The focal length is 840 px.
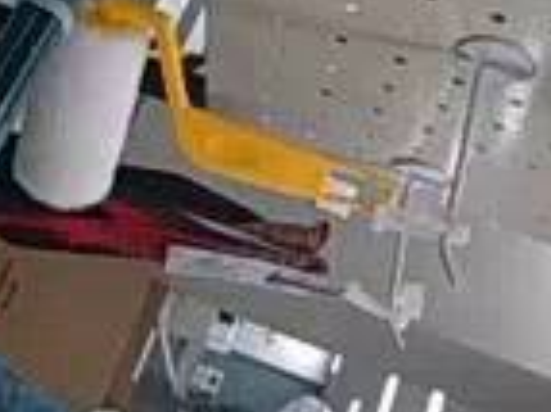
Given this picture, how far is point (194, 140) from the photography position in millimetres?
337

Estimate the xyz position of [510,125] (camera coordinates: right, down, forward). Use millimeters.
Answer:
(115, -40, 410)

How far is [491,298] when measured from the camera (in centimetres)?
267.0

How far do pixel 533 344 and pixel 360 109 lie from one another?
7.823ft

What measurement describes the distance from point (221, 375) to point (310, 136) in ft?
16.10

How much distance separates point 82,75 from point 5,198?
0.16 metres

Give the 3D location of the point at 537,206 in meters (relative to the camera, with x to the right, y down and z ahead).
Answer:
(0.151, 0.000, 0.482)

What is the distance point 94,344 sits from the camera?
2890mm

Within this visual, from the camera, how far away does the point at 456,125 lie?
0.43m

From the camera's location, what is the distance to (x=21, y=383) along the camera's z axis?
1677 millimetres

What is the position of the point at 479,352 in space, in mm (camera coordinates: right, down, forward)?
(639, 457, 2659)

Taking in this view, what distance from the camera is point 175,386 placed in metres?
5.22

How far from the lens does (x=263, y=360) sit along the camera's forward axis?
5.32 metres

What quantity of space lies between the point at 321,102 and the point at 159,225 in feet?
0.36

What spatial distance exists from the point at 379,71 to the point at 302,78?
0.166 feet

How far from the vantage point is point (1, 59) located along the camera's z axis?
22.7cm

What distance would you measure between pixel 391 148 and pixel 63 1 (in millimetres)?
273

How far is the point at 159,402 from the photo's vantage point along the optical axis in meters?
5.19
